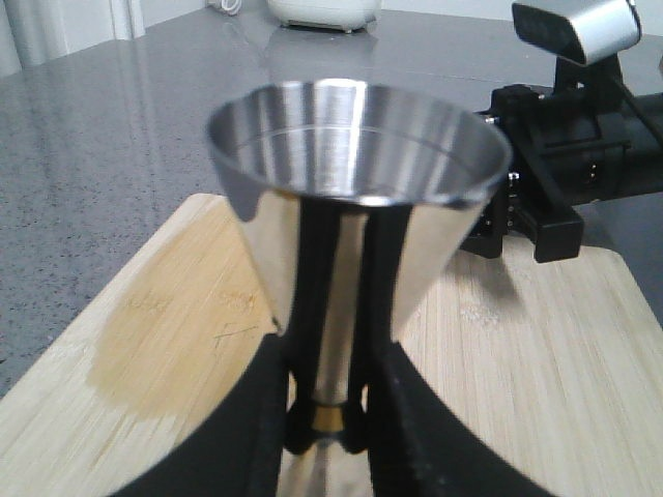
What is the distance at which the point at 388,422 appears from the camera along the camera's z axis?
0.083 meters

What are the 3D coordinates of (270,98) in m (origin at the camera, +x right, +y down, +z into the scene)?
(-0.012, -0.025, 0.098)

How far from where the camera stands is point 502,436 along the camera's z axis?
19.9 centimetres

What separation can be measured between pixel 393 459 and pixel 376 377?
0.080 feet

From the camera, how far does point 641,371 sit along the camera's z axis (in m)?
0.232

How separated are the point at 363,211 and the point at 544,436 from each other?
0.179 metres

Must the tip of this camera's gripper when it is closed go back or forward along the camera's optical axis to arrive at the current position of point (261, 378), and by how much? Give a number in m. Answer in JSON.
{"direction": "back", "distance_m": 0.026}

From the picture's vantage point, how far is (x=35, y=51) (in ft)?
2.166

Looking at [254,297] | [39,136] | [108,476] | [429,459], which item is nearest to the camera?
[429,459]

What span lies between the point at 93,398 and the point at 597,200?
0.867ft

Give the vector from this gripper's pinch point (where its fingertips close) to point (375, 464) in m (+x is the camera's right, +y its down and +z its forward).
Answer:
(0.006, -0.001, -0.047)

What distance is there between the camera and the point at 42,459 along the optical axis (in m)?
0.180

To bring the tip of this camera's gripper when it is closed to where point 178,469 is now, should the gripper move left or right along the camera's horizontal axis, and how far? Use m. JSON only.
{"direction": "left", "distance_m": 0.019}

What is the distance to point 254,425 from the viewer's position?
0.254ft

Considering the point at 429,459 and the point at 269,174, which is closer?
the point at 429,459

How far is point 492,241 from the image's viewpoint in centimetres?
25.6

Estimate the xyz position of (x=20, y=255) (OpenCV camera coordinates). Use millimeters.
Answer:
(-187, 17, 310)

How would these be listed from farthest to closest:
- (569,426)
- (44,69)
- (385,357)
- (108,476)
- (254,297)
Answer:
1. (44,69)
2. (254,297)
3. (569,426)
4. (108,476)
5. (385,357)

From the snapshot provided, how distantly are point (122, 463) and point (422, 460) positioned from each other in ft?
0.488

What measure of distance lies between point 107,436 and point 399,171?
6.12 inches

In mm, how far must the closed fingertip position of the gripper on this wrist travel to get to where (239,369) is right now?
114

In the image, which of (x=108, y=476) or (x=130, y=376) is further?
(x=130, y=376)

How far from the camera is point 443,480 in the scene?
0.065 m

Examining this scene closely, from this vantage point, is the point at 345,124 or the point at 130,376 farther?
the point at 130,376

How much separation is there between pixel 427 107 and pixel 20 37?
705mm

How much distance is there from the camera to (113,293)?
257mm

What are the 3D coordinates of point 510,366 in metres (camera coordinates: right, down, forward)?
(0.080, 0.062, 0.230)
